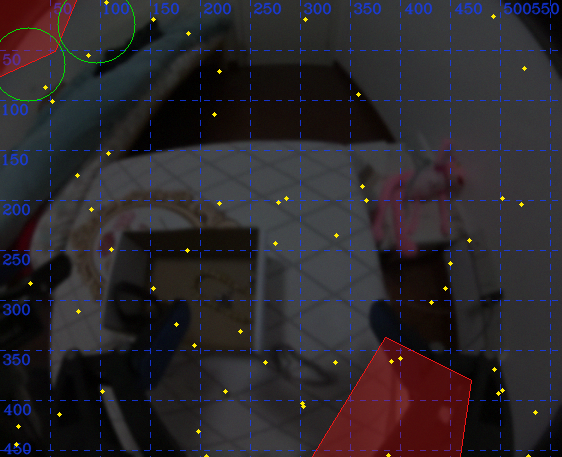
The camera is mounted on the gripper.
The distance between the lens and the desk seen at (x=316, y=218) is 0.30 meters.
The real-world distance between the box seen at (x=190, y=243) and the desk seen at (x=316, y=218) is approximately 0.17 meters.
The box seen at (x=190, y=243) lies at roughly 0.24 meters from the camera.
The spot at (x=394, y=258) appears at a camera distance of 0.65 meters.
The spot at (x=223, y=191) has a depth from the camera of 0.32 meters.
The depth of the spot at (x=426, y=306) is 0.64 meters.
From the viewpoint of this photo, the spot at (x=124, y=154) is 0.51 meters away.
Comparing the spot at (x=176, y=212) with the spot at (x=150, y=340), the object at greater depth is the spot at (x=176, y=212).
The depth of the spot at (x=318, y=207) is 0.31 meters.
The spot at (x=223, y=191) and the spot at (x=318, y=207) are 0.15 meters apart.
